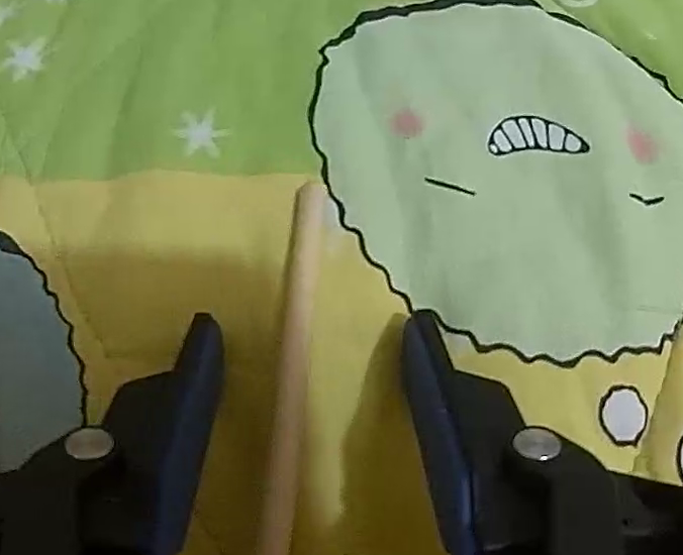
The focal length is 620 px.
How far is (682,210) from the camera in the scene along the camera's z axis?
0.14 metres

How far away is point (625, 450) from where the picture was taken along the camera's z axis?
0.12 meters

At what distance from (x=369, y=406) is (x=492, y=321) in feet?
0.10

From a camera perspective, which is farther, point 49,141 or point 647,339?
point 49,141

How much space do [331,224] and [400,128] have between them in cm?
3.2

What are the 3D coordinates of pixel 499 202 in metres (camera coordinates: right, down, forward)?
(0.037, -0.017, 0.143)

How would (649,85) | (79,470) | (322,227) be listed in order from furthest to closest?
(649,85) → (322,227) → (79,470)

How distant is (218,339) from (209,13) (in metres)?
0.11

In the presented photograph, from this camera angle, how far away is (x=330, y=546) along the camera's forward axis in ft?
0.36

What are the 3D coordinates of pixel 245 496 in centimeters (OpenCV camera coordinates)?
(-1.8, 4.3, 11.4)

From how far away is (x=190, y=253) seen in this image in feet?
0.45

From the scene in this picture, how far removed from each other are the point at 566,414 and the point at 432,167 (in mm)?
66

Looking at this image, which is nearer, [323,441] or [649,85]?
[323,441]

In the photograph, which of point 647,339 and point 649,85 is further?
point 649,85

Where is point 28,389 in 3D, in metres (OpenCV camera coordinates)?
(-0.066, 0.026, 0.121)

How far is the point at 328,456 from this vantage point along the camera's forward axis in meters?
0.12

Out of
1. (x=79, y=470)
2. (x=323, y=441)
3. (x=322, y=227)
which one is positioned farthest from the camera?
(x=322, y=227)

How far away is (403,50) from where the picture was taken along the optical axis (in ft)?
0.54

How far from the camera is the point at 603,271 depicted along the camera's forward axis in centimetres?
13.5

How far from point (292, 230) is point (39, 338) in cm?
6.2

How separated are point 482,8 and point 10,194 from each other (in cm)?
14.7

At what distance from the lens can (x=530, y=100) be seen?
0.16 m

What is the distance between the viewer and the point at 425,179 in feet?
0.48
